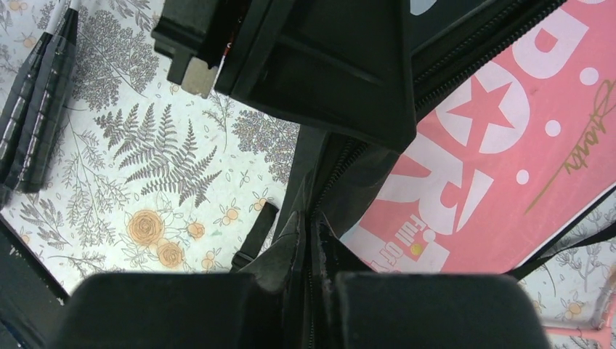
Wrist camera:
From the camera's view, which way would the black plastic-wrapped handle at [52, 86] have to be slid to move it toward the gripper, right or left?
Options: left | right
right
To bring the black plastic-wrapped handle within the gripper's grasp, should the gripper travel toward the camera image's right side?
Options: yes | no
no
